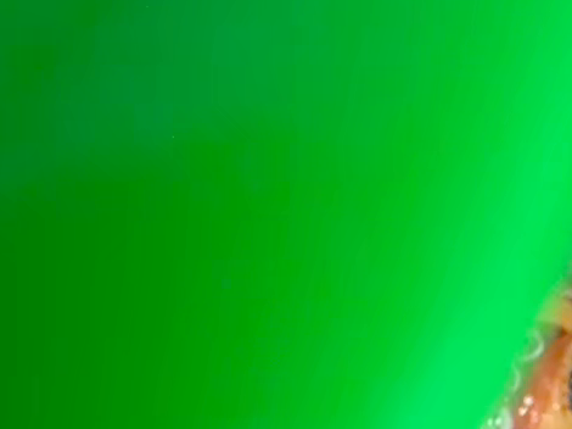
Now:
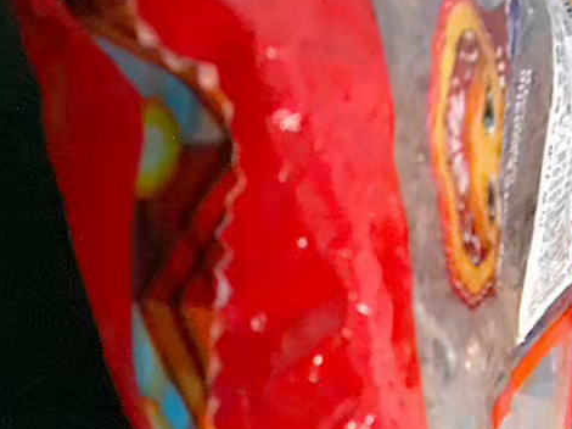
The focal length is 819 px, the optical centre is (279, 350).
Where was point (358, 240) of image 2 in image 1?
moved
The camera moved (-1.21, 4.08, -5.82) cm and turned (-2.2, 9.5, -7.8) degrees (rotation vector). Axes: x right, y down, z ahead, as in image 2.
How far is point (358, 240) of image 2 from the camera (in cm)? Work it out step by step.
In image 1: it moved, so can't triangulate
Depth ≈ 7.7 cm
